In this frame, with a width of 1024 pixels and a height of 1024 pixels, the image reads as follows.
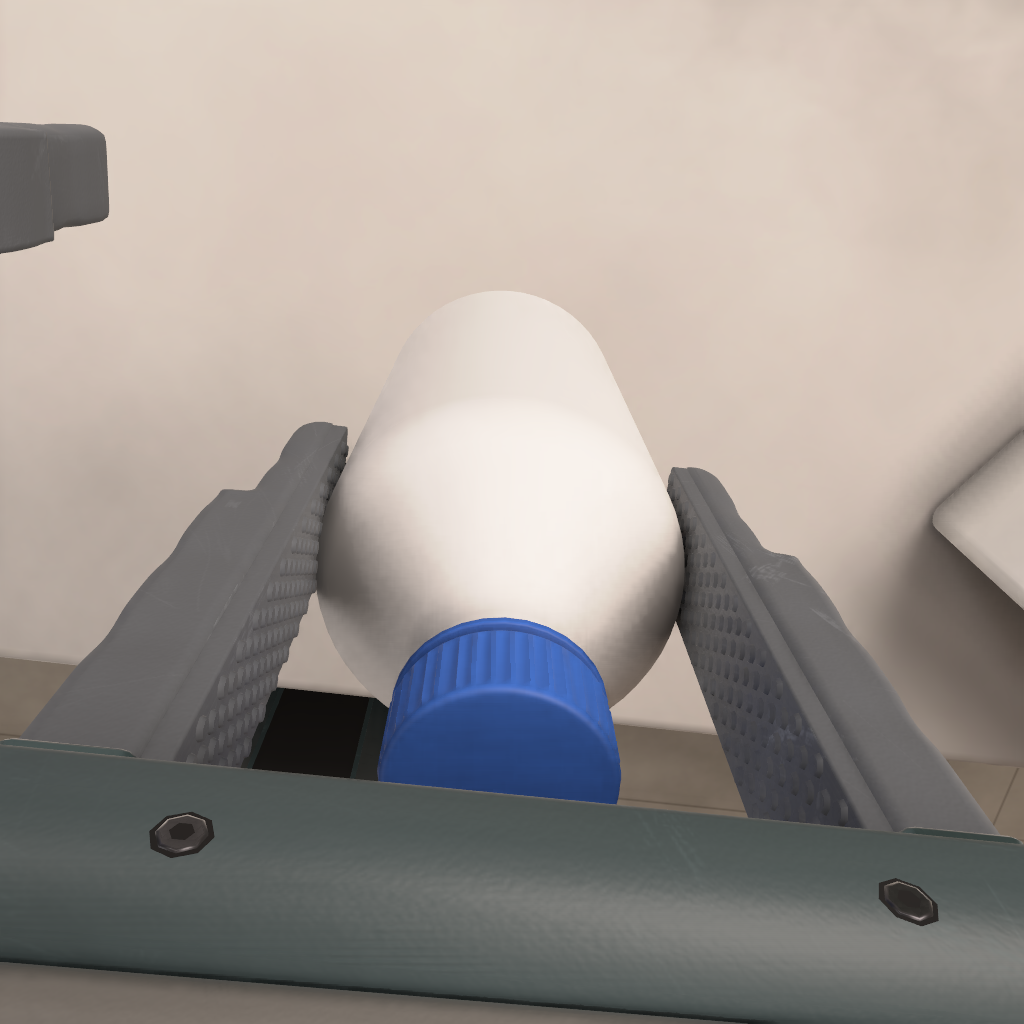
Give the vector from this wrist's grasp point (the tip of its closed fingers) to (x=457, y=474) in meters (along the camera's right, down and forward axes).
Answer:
(-0.008, -0.002, -0.051)

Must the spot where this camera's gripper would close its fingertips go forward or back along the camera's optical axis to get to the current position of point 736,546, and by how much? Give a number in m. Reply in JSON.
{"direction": "back", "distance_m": 0.044}

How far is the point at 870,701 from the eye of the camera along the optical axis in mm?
121

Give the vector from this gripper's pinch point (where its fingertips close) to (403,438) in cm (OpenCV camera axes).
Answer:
(-1.9, -0.9, -4.3)

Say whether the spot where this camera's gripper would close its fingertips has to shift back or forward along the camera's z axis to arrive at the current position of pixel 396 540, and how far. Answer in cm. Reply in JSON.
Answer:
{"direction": "back", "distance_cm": 5.2}

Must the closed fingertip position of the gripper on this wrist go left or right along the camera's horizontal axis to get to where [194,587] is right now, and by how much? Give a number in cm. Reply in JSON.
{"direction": "left", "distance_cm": 4.3}

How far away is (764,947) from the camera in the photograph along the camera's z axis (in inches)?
2.61

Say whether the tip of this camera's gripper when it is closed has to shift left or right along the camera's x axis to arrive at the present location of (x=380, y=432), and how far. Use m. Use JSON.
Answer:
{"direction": "left", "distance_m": 0.024}

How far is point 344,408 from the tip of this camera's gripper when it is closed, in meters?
0.35

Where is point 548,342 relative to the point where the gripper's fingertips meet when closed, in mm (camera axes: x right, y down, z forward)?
(11, -38, 15)

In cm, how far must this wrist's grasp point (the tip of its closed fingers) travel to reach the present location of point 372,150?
34.4

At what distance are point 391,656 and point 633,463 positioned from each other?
0.06 m

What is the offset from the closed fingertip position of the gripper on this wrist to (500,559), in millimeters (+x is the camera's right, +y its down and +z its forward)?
(0, 12, -60)

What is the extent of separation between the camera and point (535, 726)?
119 millimetres

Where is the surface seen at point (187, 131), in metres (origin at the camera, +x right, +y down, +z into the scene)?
(-0.175, -0.205, 0.479)

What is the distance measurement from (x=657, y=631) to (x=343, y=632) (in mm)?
61

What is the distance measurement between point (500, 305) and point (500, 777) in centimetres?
17.0

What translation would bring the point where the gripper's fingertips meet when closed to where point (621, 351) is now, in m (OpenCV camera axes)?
(0.067, -0.091, 0.319)

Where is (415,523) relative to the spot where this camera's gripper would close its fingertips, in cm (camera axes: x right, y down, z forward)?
(-1.5, 0.6, -5.3)

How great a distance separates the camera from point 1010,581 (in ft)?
1.57
